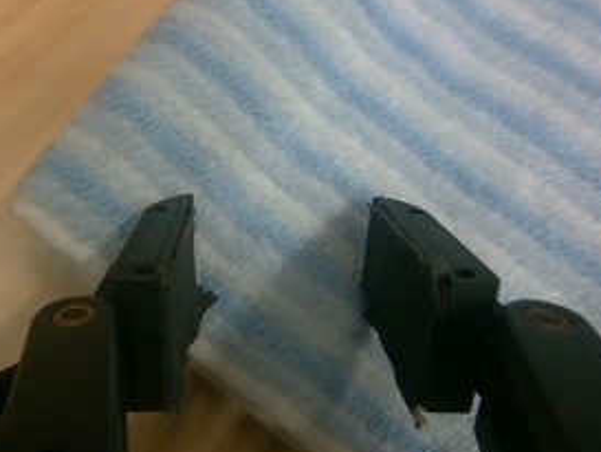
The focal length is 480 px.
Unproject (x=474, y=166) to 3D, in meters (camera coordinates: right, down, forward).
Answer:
(0.041, -0.014, 0.121)

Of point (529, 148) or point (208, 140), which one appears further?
point (529, 148)

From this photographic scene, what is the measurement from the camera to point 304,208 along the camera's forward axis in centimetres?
10.7

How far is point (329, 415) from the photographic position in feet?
0.31

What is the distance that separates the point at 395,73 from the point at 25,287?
0.343ft

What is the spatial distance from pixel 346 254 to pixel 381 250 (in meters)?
0.01

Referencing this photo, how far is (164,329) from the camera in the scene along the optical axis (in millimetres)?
70

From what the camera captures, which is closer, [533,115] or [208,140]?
[208,140]

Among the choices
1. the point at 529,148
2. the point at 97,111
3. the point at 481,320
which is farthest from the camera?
the point at 529,148

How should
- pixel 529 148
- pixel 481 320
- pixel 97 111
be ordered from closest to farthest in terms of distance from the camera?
pixel 481 320, pixel 97 111, pixel 529 148

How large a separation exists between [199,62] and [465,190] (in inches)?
2.73

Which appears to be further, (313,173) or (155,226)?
(313,173)

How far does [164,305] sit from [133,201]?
0.04m

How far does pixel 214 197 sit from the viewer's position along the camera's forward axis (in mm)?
103

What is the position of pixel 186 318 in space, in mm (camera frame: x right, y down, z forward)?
(-20, 16, 82)

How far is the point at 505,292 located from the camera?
0.370ft

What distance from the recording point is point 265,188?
10.6 centimetres

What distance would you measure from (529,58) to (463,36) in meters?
0.02

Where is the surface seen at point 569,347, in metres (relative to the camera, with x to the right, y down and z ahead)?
(0.035, 0.016, 0.068)

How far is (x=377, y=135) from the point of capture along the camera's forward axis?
0.388 feet

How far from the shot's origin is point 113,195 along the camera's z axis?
0.10 meters

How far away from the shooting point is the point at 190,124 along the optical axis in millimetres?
104
